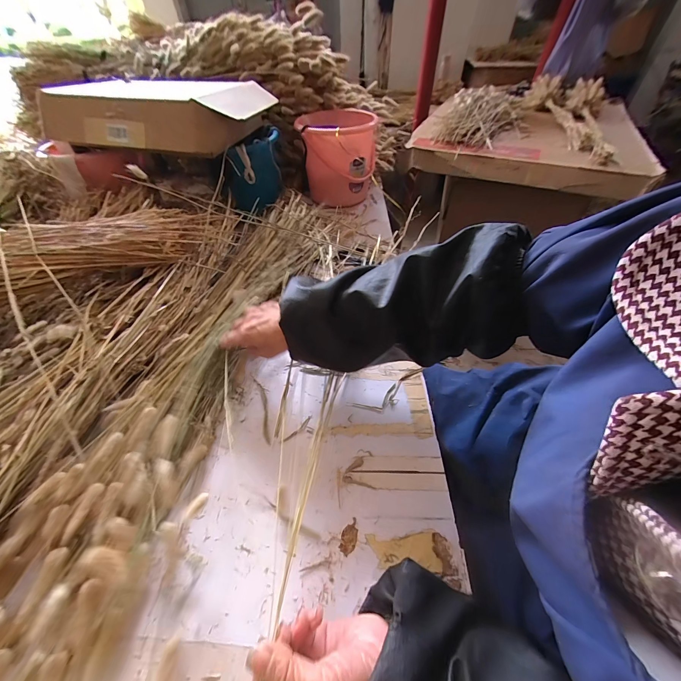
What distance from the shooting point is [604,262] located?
0.201m

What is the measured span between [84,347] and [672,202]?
59.0 cm

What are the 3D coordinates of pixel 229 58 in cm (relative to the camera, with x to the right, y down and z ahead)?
(-28.2, -71.6, 72.9)

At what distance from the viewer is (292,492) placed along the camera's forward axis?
1.087ft

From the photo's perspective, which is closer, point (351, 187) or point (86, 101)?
point (86, 101)

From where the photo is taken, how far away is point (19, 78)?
0.832 meters

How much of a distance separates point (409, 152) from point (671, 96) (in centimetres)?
173.5

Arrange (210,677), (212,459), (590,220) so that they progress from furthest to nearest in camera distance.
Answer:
(212,459), (210,677), (590,220)

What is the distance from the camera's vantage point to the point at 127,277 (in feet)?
1.663

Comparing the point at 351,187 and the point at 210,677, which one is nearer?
the point at 210,677

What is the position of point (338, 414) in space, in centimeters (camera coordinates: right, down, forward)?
(-0.2, 10.5, 40.9)

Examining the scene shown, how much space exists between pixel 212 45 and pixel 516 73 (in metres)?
1.512

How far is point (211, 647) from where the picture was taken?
267mm

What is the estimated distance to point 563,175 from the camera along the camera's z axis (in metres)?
0.701

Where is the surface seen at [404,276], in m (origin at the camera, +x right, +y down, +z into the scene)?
(0.066, -0.065, 0.296)

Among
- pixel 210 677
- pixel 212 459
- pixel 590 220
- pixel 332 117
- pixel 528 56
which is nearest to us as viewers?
pixel 590 220

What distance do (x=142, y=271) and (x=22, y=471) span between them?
34.1 cm

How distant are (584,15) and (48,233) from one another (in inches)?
69.27

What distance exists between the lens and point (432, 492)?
0.339 metres

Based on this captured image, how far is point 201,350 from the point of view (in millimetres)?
427

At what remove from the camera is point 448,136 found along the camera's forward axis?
2.705 ft

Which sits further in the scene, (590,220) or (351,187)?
(351,187)

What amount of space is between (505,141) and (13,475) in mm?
1213
